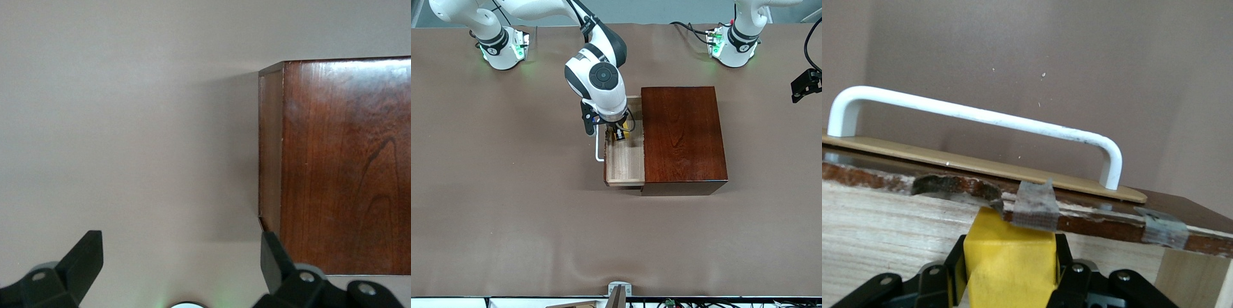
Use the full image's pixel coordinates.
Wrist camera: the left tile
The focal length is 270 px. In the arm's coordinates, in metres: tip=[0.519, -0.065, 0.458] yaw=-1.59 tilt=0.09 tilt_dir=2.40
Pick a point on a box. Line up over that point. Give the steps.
Box: pixel (343, 163)
Spot straight below the gripper: (205, 140)
Gap right in the picture: about 0.212 m
Gap up in the picture: about -0.009 m
Picture right, in the arm's axes = (cos(yaw), sin(yaw)) = (cos(-1.59), sin(-1.59)) = (-0.019, -1.000)
Picture up, in the arm's axes = (-sin(yaw), cos(yaw)) = (1.000, -0.019)
Move = gap right * picture right + gap up * picture up = 0.212 * (-0.019, -1.000) + (-0.009) * (1.000, -0.019) = (-0.013, -0.212) m
New position = tip + move = (0.519, -0.065) + (-0.013, -0.212) = (0.506, -0.277) m
Length of the move = sqrt((-0.013)^2 + (-0.212)^2) = 0.212 m
Lined up to begin with (within 0.02 m)? 0.212 >= 0.02, so no
